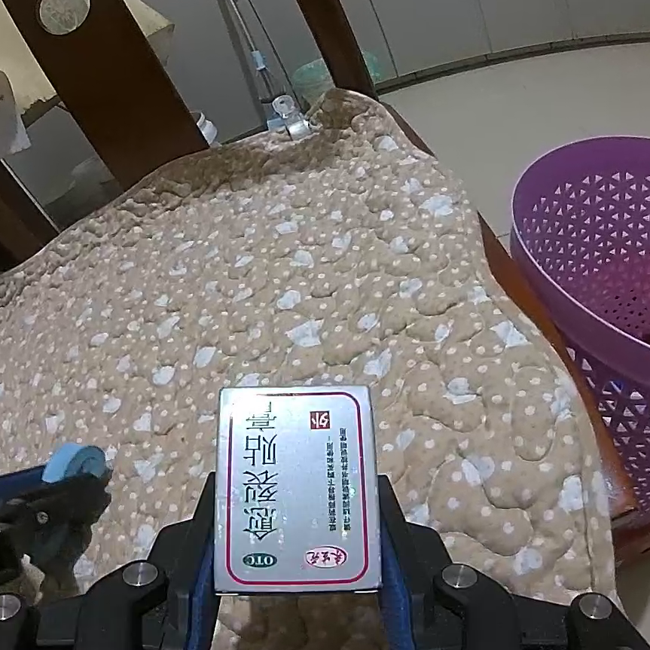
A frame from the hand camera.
- Find the flat silver medicine box. Give the pixel, then the depth in mm. Answer "n/a" if you can't see it.
- [296, 495], 94 mm
